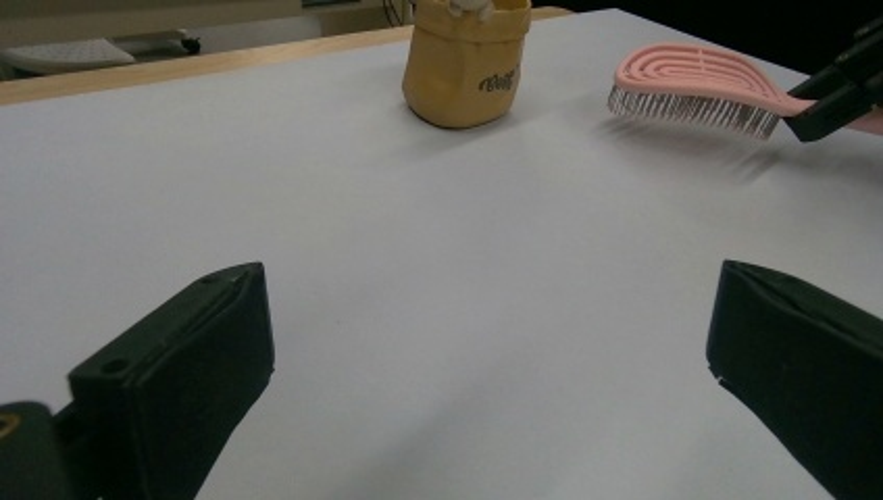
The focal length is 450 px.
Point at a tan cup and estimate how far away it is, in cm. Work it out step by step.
Position in the image: (461, 78)
Edge pixels: (410, 50), (519, 69)
Size in pixels = √((519 - 410)² + (69 - 50)²) = 111 px
Real size ≈ 7.5 cm
Distance = focal length · real size / size in pixels = 450 · 7.5 / 111 = 30.4 cm
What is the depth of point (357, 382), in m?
0.166
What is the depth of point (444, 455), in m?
0.149
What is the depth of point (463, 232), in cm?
23.7
